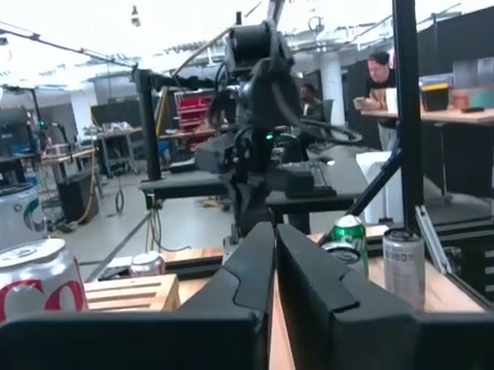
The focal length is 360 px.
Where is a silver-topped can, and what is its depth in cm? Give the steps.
Pixel: (403, 244)
Opposite edges: (385, 269), (424, 269)
Apparent size = 424 - 385 = 39 px
Physical size ≈ 5.4 cm
Depth = focal length · physical size / apparent size = 360 · 5.4 / 39 = 49.8 cm
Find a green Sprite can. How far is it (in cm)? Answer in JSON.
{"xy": [349, 228], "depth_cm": 69.0}
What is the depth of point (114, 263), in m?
0.942
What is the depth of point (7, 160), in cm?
370.5
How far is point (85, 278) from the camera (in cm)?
290.8
